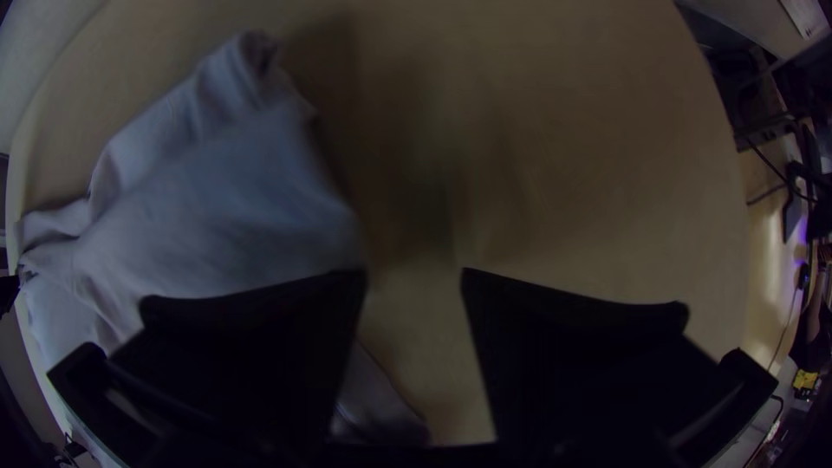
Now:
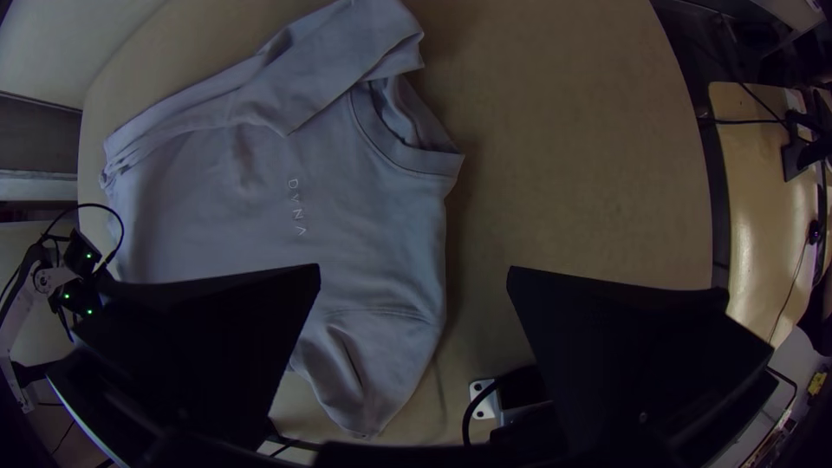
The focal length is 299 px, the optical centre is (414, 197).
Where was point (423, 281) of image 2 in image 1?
out of view
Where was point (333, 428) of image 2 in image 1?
out of view
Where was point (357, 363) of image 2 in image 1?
out of view
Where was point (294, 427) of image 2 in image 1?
out of view
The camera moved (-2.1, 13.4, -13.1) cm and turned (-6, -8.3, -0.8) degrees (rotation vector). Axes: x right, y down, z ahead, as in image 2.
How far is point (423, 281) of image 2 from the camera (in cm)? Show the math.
In image 1: out of view, so can't triangulate
Depth ≈ 24.8 cm
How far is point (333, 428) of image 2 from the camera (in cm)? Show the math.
In image 1: out of view, so can't triangulate
Depth ≈ 27.1 cm
